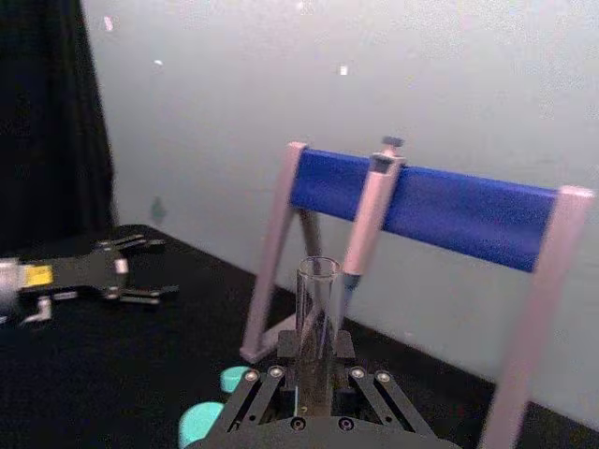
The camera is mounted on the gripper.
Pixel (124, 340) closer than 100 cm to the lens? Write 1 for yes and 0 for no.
1

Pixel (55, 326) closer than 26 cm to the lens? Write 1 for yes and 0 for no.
0

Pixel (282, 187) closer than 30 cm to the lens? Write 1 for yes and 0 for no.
0

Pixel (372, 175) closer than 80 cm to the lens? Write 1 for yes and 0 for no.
1

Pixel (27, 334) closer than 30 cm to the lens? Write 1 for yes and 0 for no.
0

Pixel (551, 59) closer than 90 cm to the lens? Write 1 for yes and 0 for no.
1

